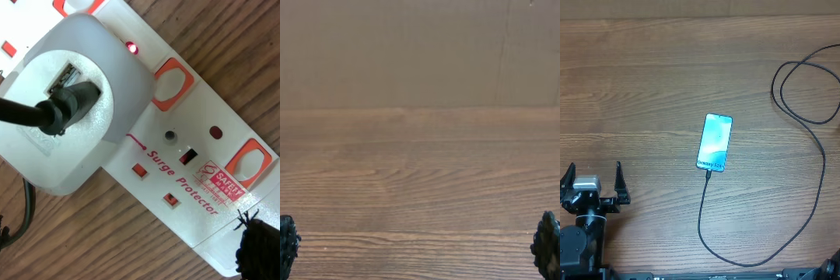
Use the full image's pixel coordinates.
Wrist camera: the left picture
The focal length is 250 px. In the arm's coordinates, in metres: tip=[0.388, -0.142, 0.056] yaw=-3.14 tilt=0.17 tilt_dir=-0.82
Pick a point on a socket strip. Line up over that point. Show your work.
Socket strip: at (203, 156)
Going straight down, the gripper lands at: (132, 184)
Error right in the image ~ 0.034 m
Error up in the image ~ 0.018 m
Image right, in the arm's axes = (cos(yaw), sin(yaw)) = (cos(-3.14), sin(-3.14)) = (-1.000, -0.002)
Image up, in the arm's axes = (-sin(yaw), cos(yaw)) = (0.002, -1.000)
Move = error right * image right + error up * image up = 0.034 * (-1.000, -0.002) + 0.018 * (0.002, -1.000) = (-0.034, -0.018) m
Target = tip + move = (0.388, -0.142) + (-0.034, -0.018) = (0.354, -0.160) m
Length of the move = sqrt((-0.034)**2 + (-0.018)**2) = 0.038 m
Lined up already (within 0.02 m)? 0.038 >= 0.02, so no
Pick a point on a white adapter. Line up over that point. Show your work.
White adapter: at (93, 69)
Going straight down, the gripper lands at: (132, 184)
Error right in the image ~ -0.011 m
Error up in the image ~ 0.058 m
Image right, in the arm's axes = (cos(yaw), sin(yaw)) = (cos(-3.14), sin(-3.14)) = (-1.000, -0.002)
Image up, in the arm's axes = (-sin(yaw), cos(yaw)) = (0.002, -1.000)
Move = error right * image right + error up * image up = -0.011 * (-1.000, -0.002) + 0.058 * (0.002, -1.000) = (0.011, -0.058) m
Target = tip + move = (0.388, -0.142) + (0.011, -0.058) = (0.399, -0.200) m
Length of the move = sqrt(0.011**2 + (-0.058)**2) = 0.059 m
Lined up already (within 0.02 m)? 0.059 >= 0.02, so no
